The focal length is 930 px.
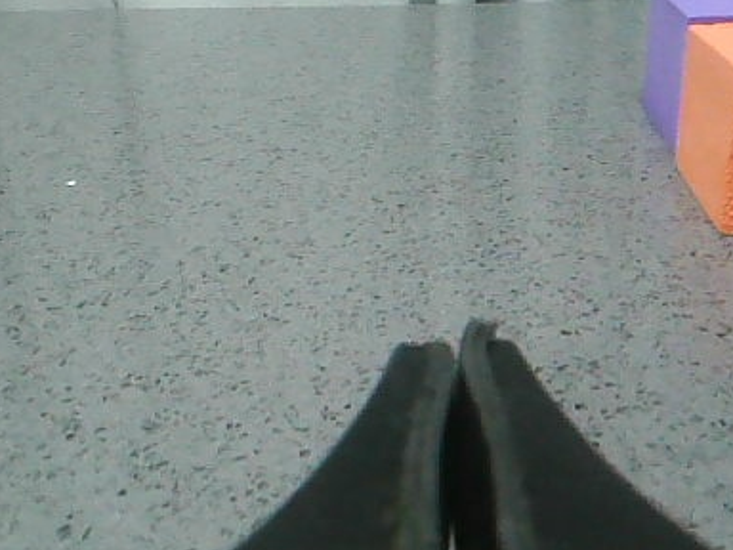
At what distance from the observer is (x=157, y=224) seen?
353 mm

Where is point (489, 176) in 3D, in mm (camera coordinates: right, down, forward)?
(49, -39, 372)

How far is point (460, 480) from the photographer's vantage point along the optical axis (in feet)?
0.346

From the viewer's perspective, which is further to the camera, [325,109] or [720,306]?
[325,109]

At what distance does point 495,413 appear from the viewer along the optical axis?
0.098m

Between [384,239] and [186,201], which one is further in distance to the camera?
[186,201]

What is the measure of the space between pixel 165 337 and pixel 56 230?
9.4 cm

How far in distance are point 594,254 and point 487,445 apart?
0.230m

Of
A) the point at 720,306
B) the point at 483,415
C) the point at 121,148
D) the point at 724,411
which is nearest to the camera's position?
the point at 483,415

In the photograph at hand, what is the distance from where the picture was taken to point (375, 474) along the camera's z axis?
0.283 ft

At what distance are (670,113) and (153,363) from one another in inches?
9.16

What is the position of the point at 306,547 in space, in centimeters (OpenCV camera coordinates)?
(-0.4, 2.0, 7.4)

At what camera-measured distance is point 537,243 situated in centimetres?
32.1

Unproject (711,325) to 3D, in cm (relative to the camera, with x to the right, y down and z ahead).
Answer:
(10.1, 1.5, 27.1)

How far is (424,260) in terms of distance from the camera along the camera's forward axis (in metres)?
0.316

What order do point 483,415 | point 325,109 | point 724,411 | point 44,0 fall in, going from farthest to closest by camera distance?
point 44,0
point 325,109
point 724,411
point 483,415

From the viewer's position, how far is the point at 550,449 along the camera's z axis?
0.294 ft

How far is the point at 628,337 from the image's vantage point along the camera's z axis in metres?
0.269

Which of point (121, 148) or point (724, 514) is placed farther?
point (121, 148)

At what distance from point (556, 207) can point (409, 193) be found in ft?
0.189

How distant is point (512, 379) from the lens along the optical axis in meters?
0.107

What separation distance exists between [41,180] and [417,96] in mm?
176

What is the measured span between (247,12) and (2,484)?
1.437ft
